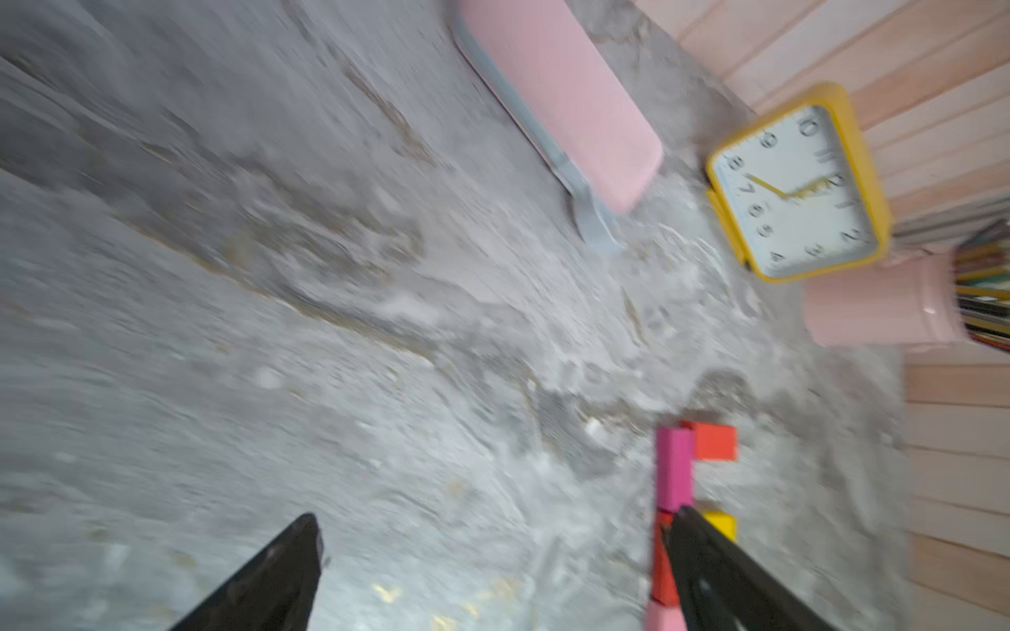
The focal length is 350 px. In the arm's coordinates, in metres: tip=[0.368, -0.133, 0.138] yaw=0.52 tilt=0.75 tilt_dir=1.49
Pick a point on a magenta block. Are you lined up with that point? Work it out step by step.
Magenta block: at (676, 469)
Where the gripper would land if lowered vertically: (397, 442)
Error right in the image: about 0.218 m
Error up in the image: about -0.036 m
Image right, in the arm's axes = (cos(yaw), sin(yaw)) = (cos(0.52), sin(0.52)) = (0.868, 0.497)
Image up, in the arm's axes = (-sin(yaw), cos(yaw)) = (-0.497, 0.868)
Move = error right * image right + error up * image up = 0.218 * (0.868, 0.497) + (-0.036) * (-0.497, 0.868) = (0.207, 0.077) m
New position = tip + move = (0.368, -0.133) + (0.207, 0.077) = (0.575, -0.056) m
Distance to move = sqrt(0.207^2 + 0.077^2) = 0.221 m
Lined up (within 0.02 m)? 0.221 >= 0.02, so no
